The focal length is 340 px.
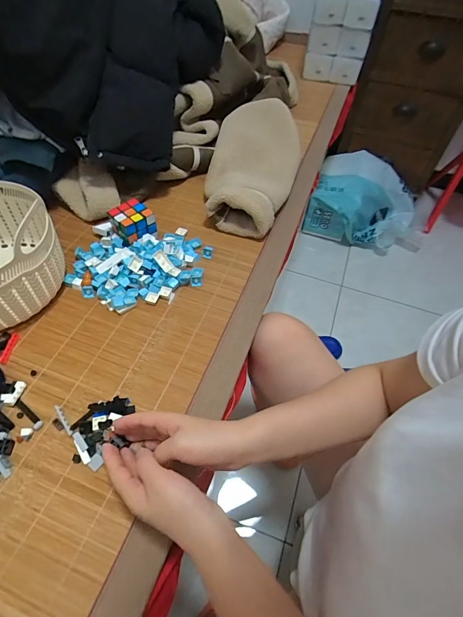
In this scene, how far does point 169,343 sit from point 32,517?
0.839ft

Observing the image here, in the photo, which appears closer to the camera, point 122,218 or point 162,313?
point 162,313

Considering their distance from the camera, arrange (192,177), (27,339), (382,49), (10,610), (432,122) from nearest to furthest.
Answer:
(10,610) < (27,339) < (192,177) < (382,49) < (432,122)

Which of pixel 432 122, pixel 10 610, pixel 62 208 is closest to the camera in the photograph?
pixel 10 610

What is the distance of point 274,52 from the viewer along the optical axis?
4.156 ft

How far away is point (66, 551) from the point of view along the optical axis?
0.355 metres

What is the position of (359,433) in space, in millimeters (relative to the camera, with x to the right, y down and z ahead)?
(146, 143, 384)

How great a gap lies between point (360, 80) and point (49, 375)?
50.91 inches

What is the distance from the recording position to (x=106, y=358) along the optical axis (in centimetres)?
48.7

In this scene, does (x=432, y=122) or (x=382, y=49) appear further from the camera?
(x=432, y=122)

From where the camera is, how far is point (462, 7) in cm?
98.6

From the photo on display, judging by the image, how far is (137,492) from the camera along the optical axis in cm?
32.7

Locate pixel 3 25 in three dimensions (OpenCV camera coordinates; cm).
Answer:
(-32.3, -40.1, 47.7)

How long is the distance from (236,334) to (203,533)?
276mm

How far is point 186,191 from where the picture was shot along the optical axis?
745 mm

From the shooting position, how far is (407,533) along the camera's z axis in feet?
0.794

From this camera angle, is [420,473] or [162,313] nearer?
[420,473]

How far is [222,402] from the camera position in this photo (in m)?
0.461

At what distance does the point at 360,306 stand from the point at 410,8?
0.908 metres

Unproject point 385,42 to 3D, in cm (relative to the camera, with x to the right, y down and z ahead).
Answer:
(48.0, -83.1, 105.3)

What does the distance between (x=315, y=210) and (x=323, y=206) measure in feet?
0.117

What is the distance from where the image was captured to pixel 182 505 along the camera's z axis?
1.012 ft

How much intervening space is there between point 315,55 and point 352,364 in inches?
39.63
